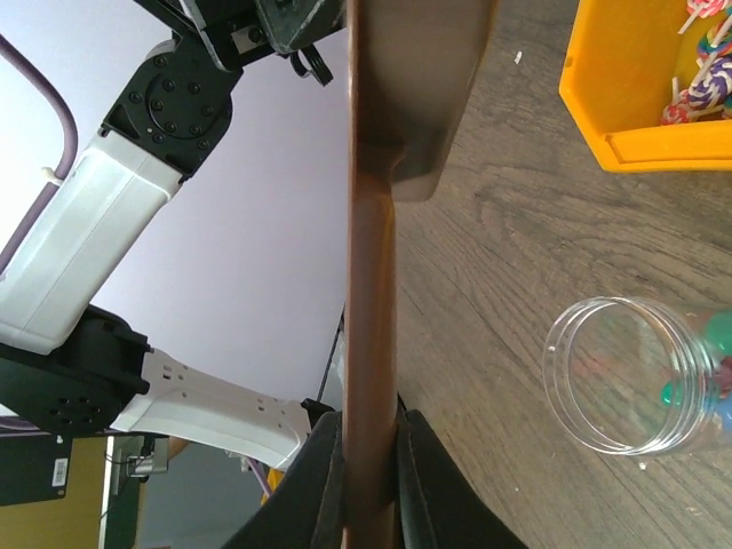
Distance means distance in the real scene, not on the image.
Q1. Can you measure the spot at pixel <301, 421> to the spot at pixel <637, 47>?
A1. 45 centimeters.

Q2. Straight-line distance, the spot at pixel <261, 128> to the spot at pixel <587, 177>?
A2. 45 centimeters.

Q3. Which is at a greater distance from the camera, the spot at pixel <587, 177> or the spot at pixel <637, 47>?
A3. The spot at pixel <587, 177>.

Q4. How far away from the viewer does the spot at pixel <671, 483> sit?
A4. 26 centimeters.

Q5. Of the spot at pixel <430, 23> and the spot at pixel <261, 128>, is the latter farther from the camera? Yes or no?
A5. Yes.

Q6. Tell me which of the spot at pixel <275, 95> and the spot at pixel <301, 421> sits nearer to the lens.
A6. The spot at pixel <301, 421>.

